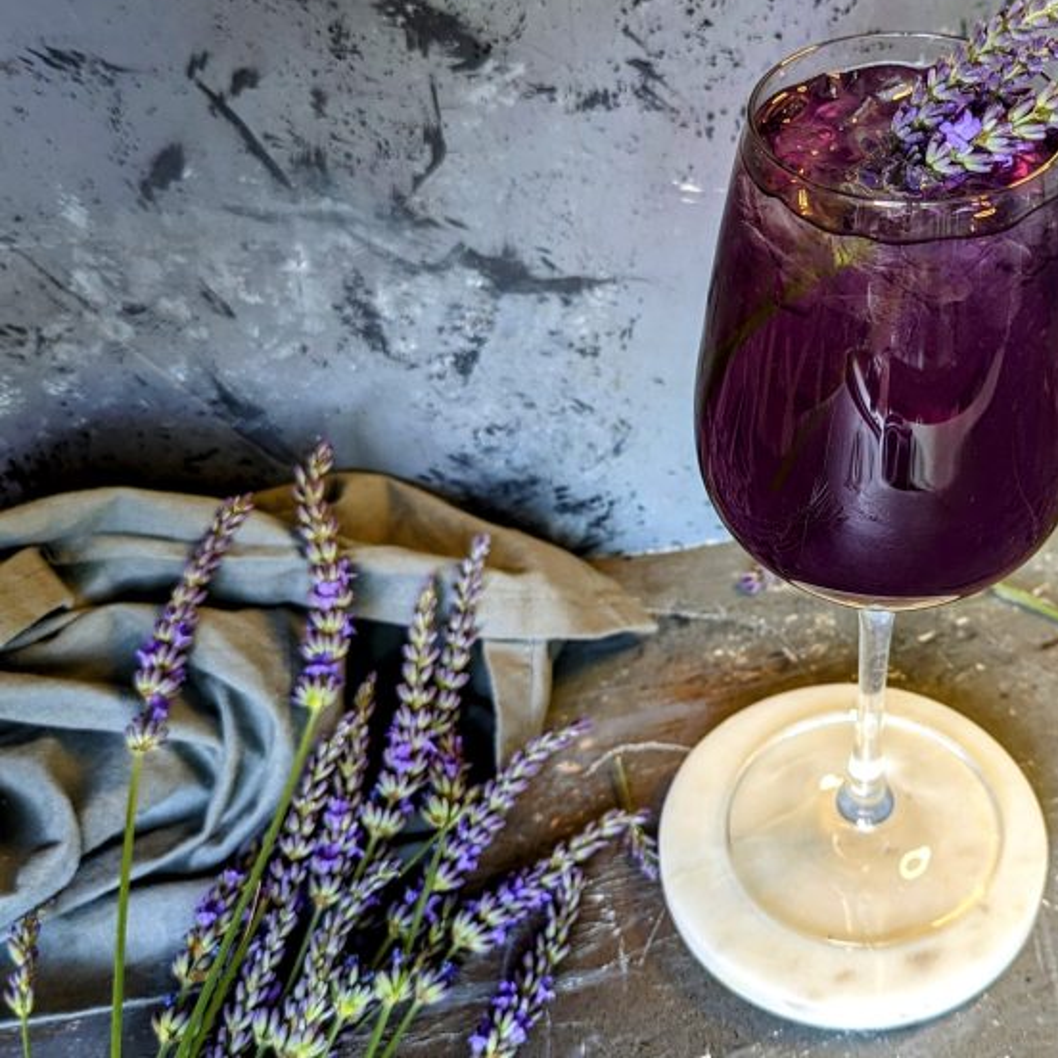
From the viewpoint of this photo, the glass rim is nineteen inches away.
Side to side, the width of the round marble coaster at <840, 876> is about four inches.
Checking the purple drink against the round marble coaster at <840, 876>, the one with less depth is the purple drink.
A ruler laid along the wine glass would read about eight inches.
